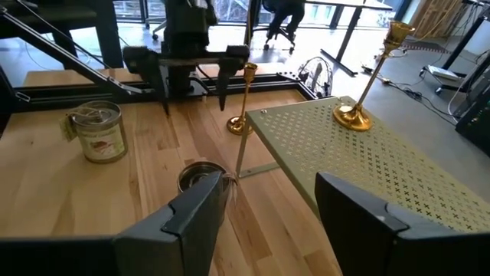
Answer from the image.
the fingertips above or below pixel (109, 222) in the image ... above
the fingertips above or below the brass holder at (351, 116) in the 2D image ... below
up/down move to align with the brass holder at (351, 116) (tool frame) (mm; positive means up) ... -55
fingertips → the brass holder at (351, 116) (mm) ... 344
